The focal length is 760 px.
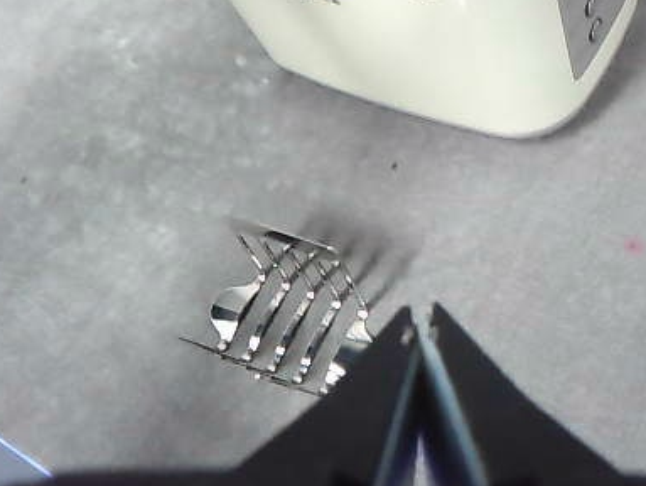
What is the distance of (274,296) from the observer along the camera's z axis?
473 millimetres

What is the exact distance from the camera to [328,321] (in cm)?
45.1

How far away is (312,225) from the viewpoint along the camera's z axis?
485 millimetres

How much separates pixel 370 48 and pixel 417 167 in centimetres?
8.8

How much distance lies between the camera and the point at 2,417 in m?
0.514

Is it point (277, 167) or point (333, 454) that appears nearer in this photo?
point (333, 454)

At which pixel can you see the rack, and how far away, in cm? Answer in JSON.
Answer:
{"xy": [282, 307], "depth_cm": 46.7}

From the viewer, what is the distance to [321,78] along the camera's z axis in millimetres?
506

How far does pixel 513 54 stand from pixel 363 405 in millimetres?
307

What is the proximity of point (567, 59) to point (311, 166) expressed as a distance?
18.9cm

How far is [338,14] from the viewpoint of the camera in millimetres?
404

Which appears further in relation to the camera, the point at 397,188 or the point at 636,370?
the point at 397,188

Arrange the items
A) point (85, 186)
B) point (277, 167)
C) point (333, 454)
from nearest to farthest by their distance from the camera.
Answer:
point (333, 454) < point (277, 167) < point (85, 186)

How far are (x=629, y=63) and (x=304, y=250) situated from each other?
0.764ft

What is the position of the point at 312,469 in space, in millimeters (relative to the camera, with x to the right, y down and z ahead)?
(-1, 23, 81)

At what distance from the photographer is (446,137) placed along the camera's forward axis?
0.474m

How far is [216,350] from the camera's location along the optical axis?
1.551ft

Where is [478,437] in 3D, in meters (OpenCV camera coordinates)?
(0.018, 0.022, 0.087)
